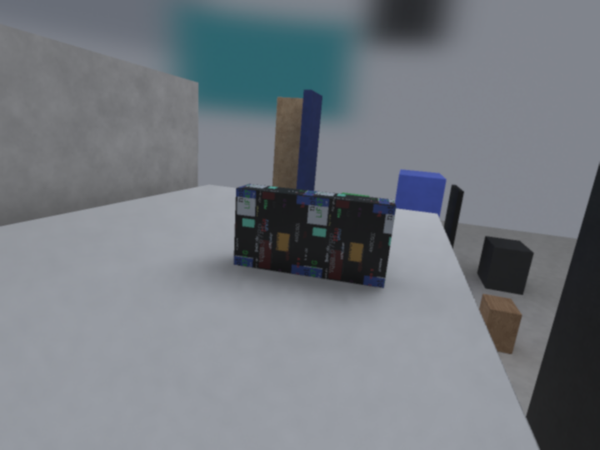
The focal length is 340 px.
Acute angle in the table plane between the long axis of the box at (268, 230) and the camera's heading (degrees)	79
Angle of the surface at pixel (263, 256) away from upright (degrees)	0
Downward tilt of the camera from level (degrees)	14
